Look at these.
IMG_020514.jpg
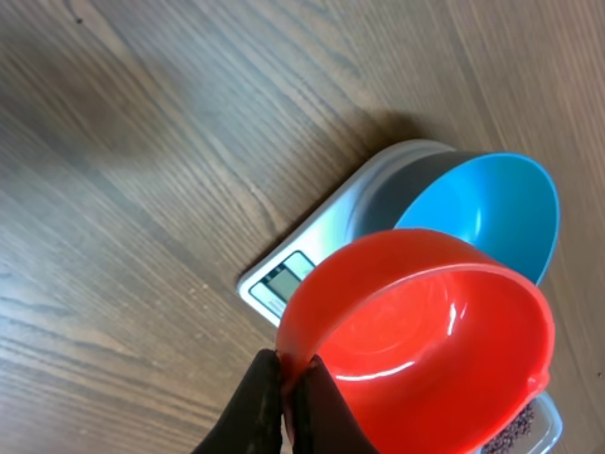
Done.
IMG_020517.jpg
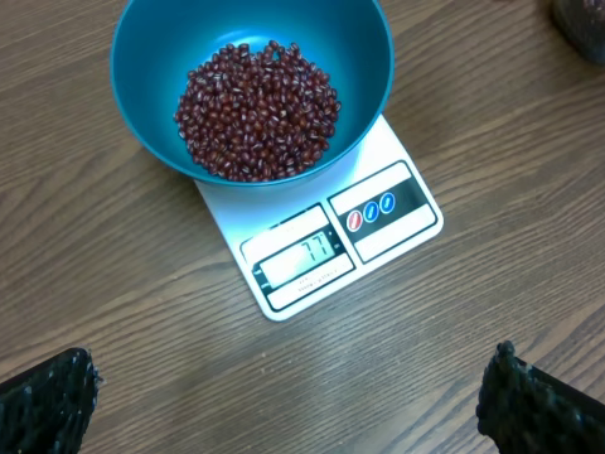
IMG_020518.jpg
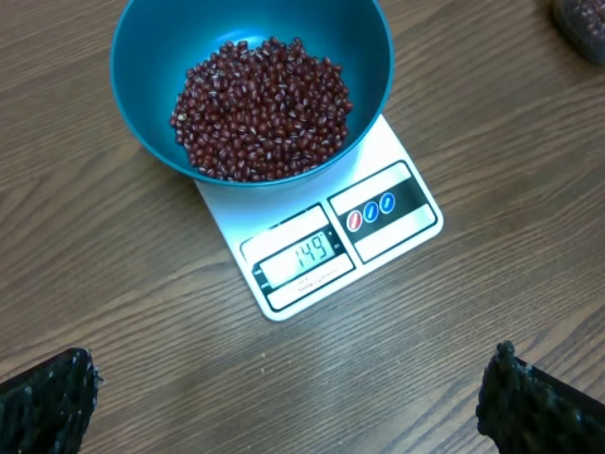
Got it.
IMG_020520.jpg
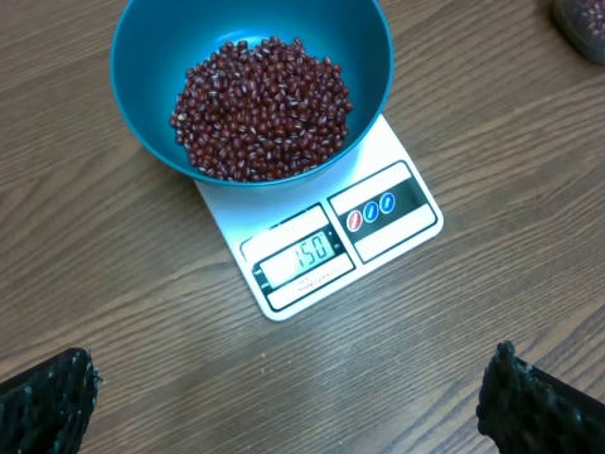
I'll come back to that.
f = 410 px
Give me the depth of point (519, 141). 34.5 cm
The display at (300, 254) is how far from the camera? 29.8 cm
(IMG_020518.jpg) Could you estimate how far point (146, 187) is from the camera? 32.4 cm
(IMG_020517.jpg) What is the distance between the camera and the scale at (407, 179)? 31.3 cm
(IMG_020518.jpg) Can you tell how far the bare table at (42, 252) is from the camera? 30.8 cm
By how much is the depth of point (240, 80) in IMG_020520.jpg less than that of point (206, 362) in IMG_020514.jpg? 7.0 cm
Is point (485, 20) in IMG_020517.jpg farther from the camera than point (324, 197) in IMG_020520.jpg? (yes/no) yes
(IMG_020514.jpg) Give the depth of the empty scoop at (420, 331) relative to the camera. 12.8 cm
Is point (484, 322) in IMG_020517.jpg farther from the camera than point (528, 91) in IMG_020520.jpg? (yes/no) no
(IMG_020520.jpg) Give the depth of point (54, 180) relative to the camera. 32.3 cm
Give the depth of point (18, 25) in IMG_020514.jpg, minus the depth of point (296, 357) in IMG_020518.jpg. -7.2 cm
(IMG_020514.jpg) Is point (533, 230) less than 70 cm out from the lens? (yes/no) yes
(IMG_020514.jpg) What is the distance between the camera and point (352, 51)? 30.7 cm
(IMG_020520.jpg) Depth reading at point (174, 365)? 29.1 cm
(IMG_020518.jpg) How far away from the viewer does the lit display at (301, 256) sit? 29.8 cm
